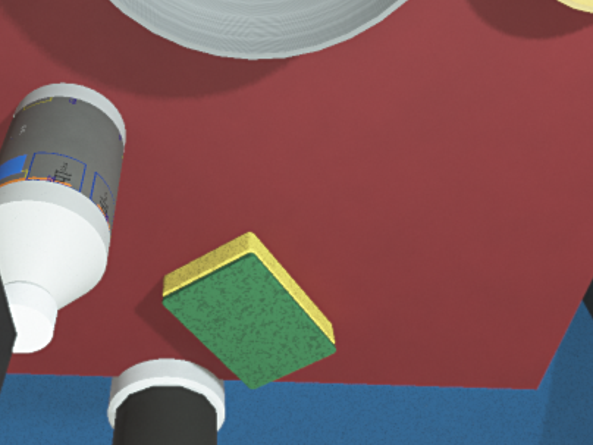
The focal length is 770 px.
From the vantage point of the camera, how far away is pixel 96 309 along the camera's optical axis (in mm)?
541

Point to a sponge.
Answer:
(248, 312)

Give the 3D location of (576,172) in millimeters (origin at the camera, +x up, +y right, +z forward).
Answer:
(32, 179, 503)

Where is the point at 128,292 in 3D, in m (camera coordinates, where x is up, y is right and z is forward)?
(-0.049, -0.118, 0.534)

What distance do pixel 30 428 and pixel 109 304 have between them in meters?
1.70

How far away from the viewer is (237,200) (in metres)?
0.49

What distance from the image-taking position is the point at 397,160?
48.4 cm

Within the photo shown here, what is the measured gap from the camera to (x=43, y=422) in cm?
204.7

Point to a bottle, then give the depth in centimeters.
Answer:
(53,203), 34.6 centimeters

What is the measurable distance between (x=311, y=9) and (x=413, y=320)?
0.28 m

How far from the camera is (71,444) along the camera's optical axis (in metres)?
2.12

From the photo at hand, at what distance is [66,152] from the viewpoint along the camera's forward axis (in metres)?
0.38

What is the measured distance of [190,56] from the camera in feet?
1.39

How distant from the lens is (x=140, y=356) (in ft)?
1.89
